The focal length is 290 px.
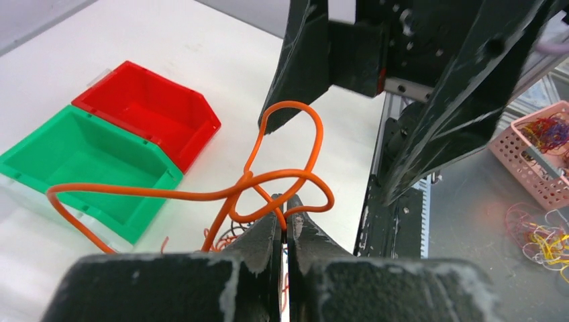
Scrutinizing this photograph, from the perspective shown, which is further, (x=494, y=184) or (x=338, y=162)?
(x=494, y=184)

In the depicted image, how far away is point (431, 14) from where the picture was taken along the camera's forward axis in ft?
0.527

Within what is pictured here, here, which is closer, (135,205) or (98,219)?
(98,219)

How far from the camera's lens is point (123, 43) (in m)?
0.602

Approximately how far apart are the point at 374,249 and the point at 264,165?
0.788 ft

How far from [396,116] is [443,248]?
1.027 ft

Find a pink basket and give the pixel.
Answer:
(537, 151)

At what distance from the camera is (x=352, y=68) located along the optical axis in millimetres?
210

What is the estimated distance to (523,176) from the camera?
662mm

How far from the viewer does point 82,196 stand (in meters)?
0.415

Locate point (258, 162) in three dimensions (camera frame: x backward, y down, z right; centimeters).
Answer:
(-52.9, 0.0, -5.5)

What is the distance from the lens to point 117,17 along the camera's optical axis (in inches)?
25.17

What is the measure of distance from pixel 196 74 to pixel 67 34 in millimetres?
263

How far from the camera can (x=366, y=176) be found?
575mm

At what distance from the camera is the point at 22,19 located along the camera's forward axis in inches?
21.53

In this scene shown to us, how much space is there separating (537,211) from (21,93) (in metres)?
1.036

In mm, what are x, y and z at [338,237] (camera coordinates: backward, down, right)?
(-487, 128, 83)

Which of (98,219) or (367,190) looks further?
(367,190)
